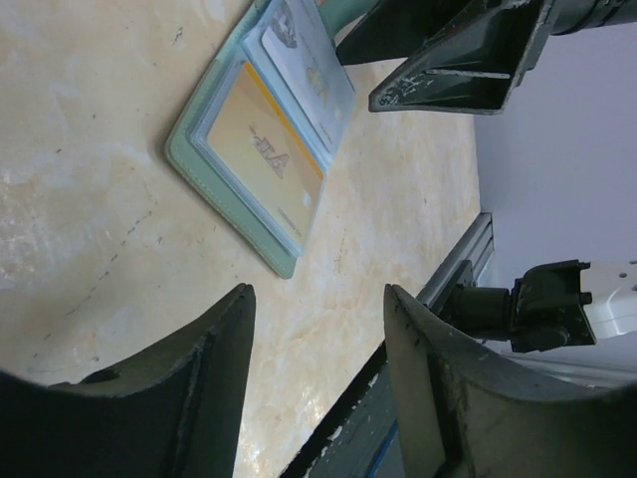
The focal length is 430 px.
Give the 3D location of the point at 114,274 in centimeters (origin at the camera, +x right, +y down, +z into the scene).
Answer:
(-7.4, 1.3, 15.5)

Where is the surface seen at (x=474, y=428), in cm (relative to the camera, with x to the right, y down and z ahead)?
(2.2, 2.7, 6.1)

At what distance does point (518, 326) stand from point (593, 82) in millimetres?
431

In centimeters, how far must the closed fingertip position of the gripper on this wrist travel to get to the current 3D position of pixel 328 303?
14.1

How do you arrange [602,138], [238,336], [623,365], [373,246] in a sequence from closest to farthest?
[238,336] → [373,246] → [602,138] → [623,365]

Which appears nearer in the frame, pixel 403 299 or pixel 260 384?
pixel 403 299

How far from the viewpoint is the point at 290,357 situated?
0.817ft

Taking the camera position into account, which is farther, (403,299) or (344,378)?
(344,378)

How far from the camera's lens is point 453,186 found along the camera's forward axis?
56.8cm

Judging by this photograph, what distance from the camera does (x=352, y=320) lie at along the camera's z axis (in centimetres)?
31.7

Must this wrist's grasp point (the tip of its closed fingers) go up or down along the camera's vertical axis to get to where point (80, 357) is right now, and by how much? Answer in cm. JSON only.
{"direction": "down", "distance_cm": 2.1}

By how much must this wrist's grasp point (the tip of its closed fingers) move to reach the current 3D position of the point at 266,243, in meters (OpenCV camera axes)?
(-0.026, -0.017, 0.068)

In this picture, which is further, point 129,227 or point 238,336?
point 129,227

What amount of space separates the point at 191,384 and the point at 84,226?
0.096m

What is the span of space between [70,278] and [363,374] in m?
0.245

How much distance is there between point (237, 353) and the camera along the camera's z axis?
11.3cm

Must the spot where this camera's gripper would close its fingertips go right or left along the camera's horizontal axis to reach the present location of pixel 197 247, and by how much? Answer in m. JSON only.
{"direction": "left", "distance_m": 0.053}

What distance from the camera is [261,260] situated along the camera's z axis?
227 millimetres

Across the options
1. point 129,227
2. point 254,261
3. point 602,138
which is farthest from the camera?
point 602,138

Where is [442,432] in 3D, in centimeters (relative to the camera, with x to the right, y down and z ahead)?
(2.2, 3.4, 7.6)

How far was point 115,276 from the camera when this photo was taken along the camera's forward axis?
15.6 cm

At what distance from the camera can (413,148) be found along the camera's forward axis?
434 millimetres

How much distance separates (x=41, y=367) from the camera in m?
0.133

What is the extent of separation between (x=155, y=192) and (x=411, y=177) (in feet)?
1.003

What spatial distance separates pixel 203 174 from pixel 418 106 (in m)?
0.139

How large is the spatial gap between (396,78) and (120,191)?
15.7cm

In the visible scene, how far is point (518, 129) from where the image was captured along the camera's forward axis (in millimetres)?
718
